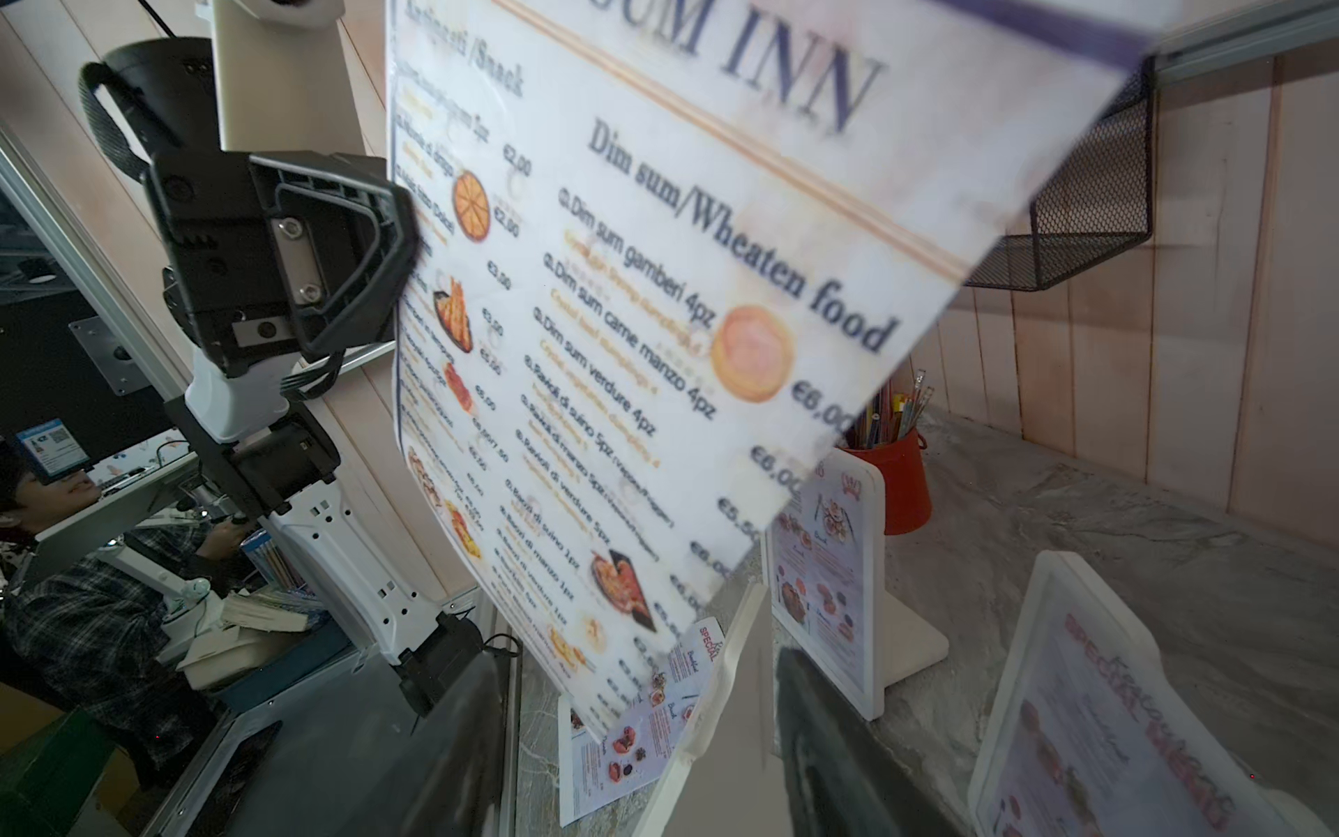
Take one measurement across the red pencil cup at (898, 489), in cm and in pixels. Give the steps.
Real size ≈ 11.1 cm
Edge pixels: (886, 444), (911, 531)
Size in pixels = sqrt((911 - 886)^2 + (531 - 444)^2) = 91 px
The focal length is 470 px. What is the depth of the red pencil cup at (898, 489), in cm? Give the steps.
Depth = focal length * real size / size in pixels = 470 * 11.1 / 91 = 57.3 cm
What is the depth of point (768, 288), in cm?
7.4
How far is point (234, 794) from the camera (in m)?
0.663
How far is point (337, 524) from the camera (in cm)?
47.5
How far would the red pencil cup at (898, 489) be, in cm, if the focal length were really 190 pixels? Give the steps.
Depth = focal length * real size / size in pixels = 190 * 11.1 / 91 = 23.2 cm
